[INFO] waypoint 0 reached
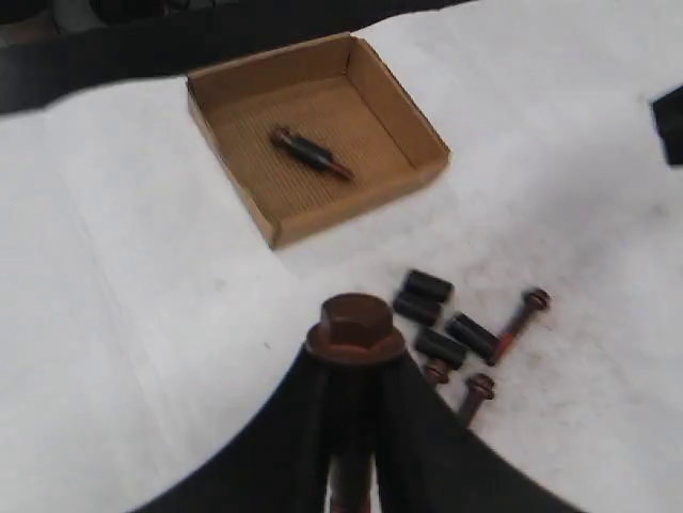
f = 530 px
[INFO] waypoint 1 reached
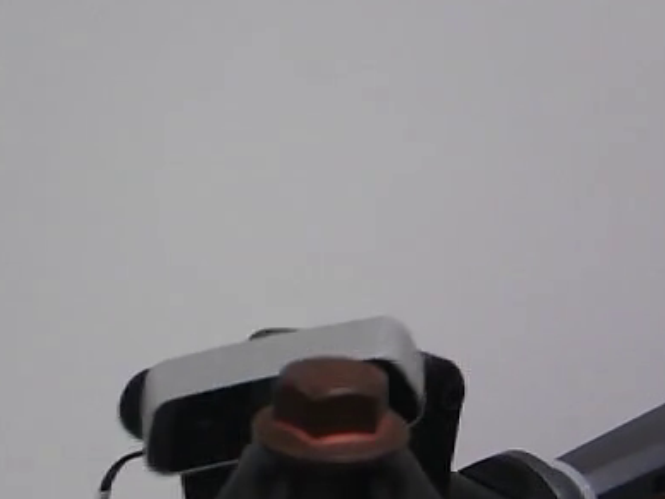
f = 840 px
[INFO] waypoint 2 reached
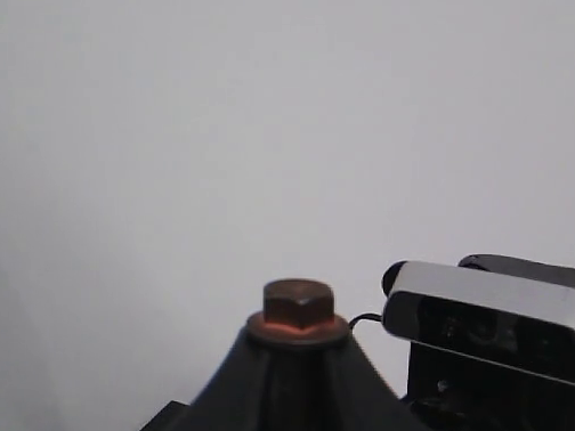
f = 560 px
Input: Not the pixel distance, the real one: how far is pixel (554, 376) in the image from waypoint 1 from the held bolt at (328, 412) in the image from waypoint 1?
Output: 63.3 cm
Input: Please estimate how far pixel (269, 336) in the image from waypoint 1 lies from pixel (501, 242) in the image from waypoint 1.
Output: 48.7 cm
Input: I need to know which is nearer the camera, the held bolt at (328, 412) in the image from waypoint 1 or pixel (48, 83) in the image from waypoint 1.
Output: The held bolt at (328, 412) in the image from waypoint 1
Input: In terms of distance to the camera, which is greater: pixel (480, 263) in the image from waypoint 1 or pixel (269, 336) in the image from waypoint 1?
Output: Pixel (480, 263) in the image from waypoint 1
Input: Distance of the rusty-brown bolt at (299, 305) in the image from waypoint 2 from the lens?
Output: 10.3 cm
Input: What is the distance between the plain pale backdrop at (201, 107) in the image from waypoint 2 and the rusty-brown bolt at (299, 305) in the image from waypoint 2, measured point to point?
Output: 63.9 cm
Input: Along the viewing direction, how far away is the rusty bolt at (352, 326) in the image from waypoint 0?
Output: 10.0 cm
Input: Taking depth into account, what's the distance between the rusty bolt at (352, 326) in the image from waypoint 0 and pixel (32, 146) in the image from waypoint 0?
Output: 34.9 cm
